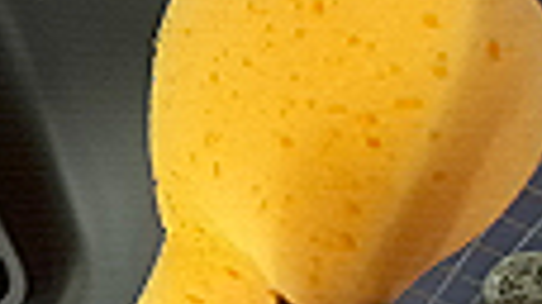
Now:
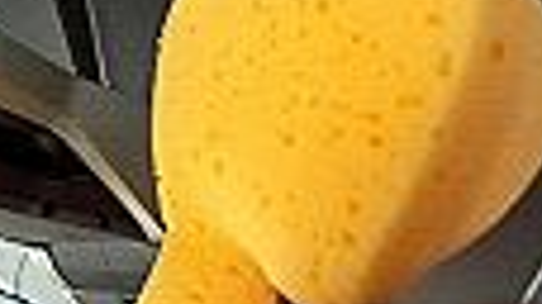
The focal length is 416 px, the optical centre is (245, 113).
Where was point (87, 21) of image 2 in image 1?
out of view
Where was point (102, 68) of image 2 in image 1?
out of view
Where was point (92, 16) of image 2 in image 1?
out of view
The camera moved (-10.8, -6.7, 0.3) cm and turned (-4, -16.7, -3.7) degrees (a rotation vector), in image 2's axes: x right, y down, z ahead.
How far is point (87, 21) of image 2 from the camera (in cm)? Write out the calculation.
In image 1: out of view, so can't triangulate
Depth ≈ 41.3 cm
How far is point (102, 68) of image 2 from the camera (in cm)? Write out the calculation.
In image 1: out of view, so can't triangulate
Depth ≈ 40.4 cm
